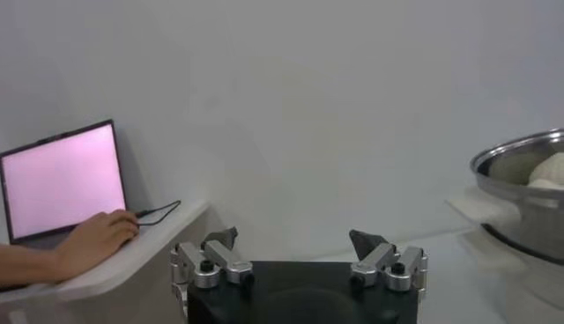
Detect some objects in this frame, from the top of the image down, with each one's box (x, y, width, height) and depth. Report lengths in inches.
- laptop: [0, 120, 127, 129], 28.4 in
- black cable: [481, 224, 83, 42], 13.9 in

